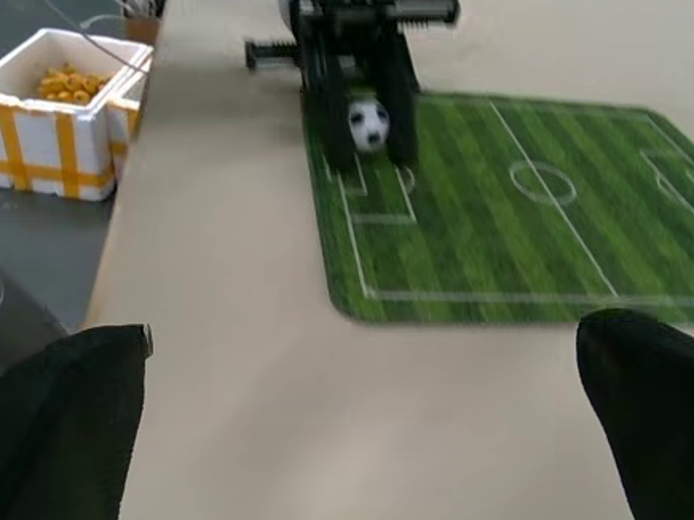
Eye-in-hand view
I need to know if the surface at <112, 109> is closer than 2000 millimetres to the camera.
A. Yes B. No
A

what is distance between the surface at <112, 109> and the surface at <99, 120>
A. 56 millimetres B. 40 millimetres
B

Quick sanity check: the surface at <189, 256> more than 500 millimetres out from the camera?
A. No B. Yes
A

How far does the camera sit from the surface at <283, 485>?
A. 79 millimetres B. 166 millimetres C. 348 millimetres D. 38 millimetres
B

